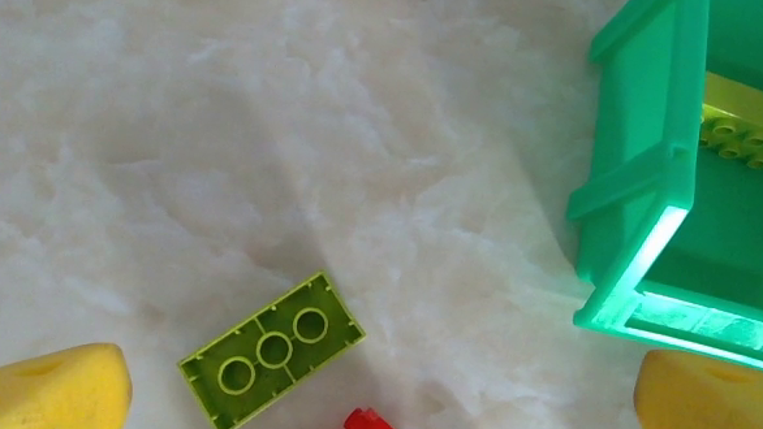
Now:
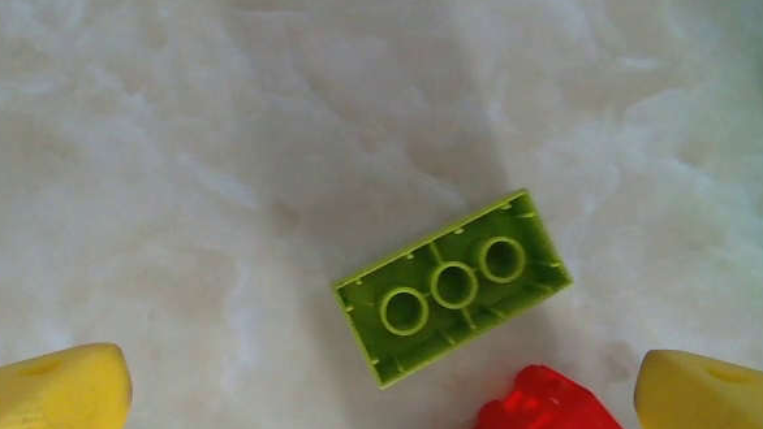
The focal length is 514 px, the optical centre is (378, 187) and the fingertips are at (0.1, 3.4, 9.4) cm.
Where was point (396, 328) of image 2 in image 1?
[230, 389]
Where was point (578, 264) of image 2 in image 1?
[390, 322]
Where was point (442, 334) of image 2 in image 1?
[268, 390]
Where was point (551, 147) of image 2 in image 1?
[360, 234]
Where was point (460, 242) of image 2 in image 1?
[278, 316]
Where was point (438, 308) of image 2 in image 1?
[263, 369]
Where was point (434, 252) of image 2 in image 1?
[259, 327]
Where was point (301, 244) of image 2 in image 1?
[166, 335]
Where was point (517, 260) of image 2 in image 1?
[323, 324]
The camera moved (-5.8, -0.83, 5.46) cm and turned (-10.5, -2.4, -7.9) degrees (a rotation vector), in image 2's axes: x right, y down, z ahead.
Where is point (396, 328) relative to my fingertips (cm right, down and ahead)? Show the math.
In image 1: (230, 389)
Lens distortion: small
Corrected for the turn = (230, 389) rotated by (10.5, 2.4, 7.9) degrees = (241, 266)
Parallax in x = 241 - 396 = -155 px
Pixels from centre = 241 - 378 = -137 px
Depth = (focal length * move right - pixels from centre * move ahead) / parallax = (514 * (-5.8) - (-137) * 5.46) / (-155) = (-2981.2 - (-748.02)) / (-155) = -2233.18 / (-155) = 14.4 cm
Right of the camera = (x - centre x) * depth / focal length = (396 - 378) * 14.4 / 514 = 0.5 cm
Down from the camera = (y - centre y) * depth / focal length = (328 - 187) * 14.4 / 514 = 4.0 cm
Offset = (right, down, depth) - fingertips = (0.5, 4.0, 14.4) - (0.1, 3.4, 9.4) = (0.4, 0.6, 5.0) cm
Would closing now pinch that exact spot? no
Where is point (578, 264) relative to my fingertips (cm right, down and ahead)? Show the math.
In image 1: (390, 322)
Lens distortion: small
Corrected for the turn = (390, 322) rotated by (10.5, 2.4, 7.9) degrees = (399, 227)
Parallax in x = 399 - 578 = -179 px
Pixels from centre = 399 - 378 = 21 px
Depth = (focal length * move right - pixels from centre * move ahead) / parallax = (514 * (-5.8) - 21 * 5.46) / (-179) = (-2981.2 - 114.66) / (-179) = -3095.86 / (-179) = 17.3 cm
Right of the camera = (x - centre x) * depth / focal length = (578 - 378) * 17.3 / 514 = 6.7 cm
Down from the camera = (y - centre y) * depth / focal length = (264 - 187) * 17.3 / 514 = 2.6 cm
Offset = (right, down, depth) - fingertips = (6.7, 2.6, 17.3) - (0.1, 3.4, 9.4) = (6.6, -0.8, 7.9) cm
Would closing now pinch that exact spot? no
